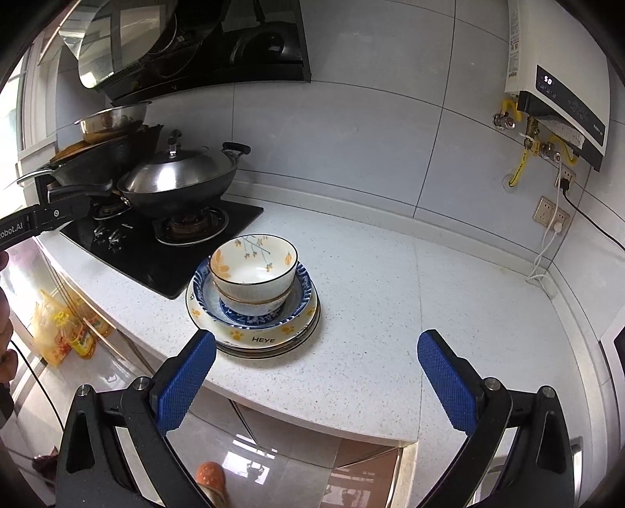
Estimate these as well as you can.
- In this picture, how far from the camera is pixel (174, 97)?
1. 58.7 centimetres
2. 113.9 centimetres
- 1
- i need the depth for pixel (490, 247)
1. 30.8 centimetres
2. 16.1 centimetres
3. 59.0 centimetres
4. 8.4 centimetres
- 3
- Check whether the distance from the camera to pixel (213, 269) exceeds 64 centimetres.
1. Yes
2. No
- 2
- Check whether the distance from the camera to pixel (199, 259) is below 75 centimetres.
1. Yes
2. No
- 1
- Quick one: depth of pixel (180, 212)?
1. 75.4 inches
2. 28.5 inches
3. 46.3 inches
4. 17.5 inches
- 4
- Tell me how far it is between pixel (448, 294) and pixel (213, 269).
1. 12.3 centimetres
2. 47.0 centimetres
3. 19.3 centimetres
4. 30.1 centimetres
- 2
